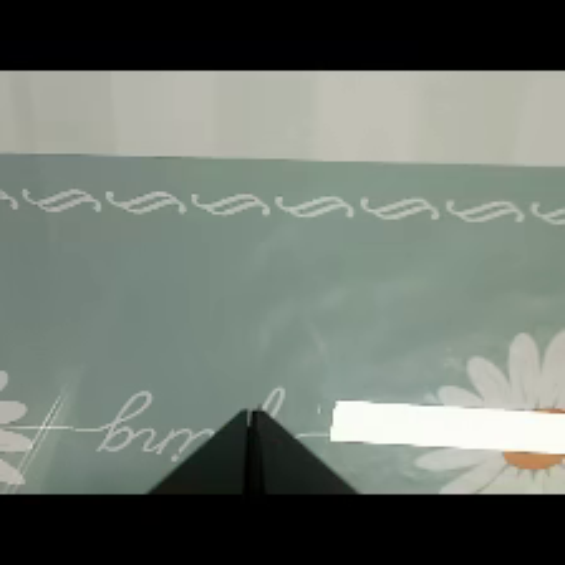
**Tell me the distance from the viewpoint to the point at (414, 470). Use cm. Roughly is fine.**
About 31cm.

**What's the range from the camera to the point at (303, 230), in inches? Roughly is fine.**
About 10in.

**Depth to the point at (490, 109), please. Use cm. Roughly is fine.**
About 24cm.

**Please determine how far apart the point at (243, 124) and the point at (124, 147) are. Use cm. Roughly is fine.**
About 5cm.

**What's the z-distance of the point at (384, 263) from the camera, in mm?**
About 267mm.

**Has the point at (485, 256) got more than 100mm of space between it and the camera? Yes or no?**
Yes.

